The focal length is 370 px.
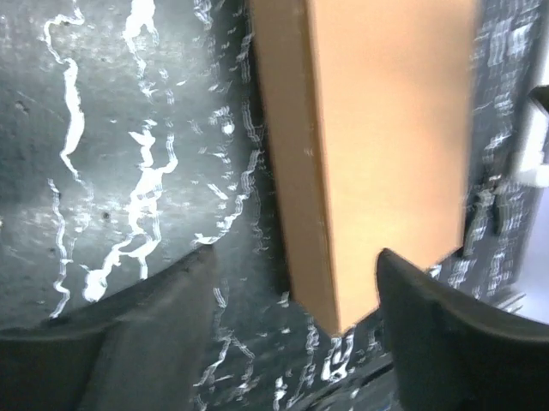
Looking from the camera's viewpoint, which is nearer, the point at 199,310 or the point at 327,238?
the point at 199,310

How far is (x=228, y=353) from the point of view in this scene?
0.31 metres

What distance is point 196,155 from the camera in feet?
0.82

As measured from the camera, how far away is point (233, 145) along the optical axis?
26.6cm

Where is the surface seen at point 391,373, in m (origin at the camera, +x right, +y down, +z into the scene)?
(0.163, 0.234, 0.499)

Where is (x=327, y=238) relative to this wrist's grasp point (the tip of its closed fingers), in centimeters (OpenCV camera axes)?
(2.9, 0.4, 10.8)

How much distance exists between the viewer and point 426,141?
0.29m

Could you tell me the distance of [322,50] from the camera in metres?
0.21

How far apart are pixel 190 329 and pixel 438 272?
46.5 cm

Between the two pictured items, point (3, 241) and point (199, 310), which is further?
point (3, 241)

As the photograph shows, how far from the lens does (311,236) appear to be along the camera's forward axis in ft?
0.89

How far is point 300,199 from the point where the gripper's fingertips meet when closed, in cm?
11.9

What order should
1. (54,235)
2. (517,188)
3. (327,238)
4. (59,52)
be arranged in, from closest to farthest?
1. (59,52)
2. (54,235)
3. (327,238)
4. (517,188)

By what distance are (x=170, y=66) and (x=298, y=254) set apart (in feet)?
0.54

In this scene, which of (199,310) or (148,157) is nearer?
(199,310)

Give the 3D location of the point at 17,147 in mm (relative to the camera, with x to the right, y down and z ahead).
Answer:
(-130, -29, 196)

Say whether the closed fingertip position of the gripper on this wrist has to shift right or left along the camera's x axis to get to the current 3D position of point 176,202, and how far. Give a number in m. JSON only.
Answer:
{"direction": "left", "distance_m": 0.073}

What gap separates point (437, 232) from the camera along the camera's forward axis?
349mm

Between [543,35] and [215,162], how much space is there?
20.81 inches

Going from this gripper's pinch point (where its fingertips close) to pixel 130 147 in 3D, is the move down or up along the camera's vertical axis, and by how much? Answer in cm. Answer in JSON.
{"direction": "up", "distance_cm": 5.3}

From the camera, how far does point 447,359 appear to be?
0.239ft

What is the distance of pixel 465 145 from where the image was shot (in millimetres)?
336

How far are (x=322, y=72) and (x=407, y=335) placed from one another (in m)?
0.16

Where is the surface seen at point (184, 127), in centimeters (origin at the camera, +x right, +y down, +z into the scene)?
(-5.7, -5.0, 24.2)

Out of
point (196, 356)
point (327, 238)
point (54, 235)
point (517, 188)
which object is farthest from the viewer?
point (517, 188)

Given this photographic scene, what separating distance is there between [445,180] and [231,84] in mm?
211

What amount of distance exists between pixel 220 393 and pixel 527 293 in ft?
2.33
